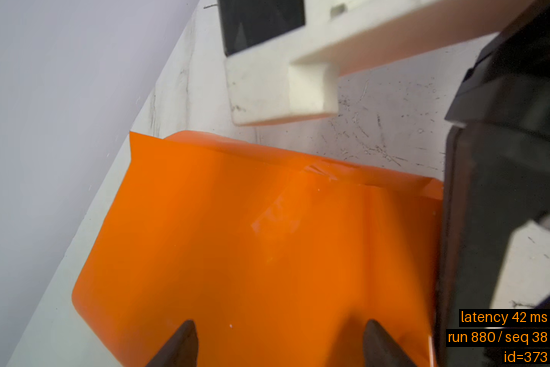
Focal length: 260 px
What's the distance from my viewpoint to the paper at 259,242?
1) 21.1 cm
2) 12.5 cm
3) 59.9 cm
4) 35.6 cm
2
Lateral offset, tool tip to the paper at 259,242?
Left by 1.0 cm.
